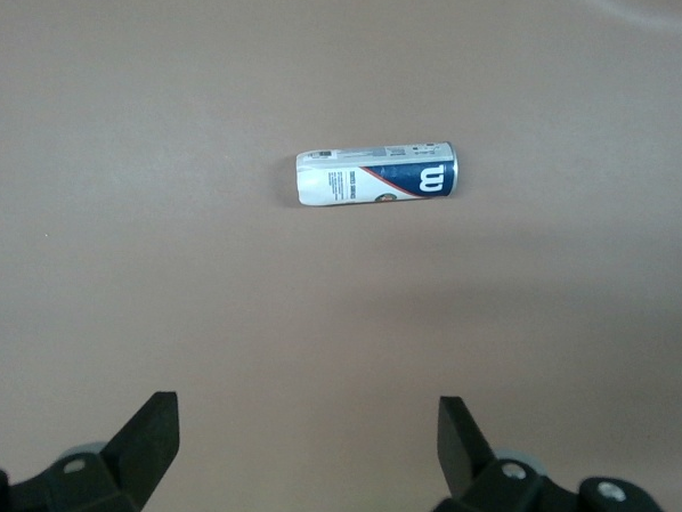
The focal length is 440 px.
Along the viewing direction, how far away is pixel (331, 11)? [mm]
612 mm
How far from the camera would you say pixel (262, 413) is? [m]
0.690 m
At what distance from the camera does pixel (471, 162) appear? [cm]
65.2 cm
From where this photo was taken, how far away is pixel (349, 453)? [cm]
70.7 cm
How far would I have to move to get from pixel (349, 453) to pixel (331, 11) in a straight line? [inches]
26.2 in
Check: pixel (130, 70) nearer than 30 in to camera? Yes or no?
yes
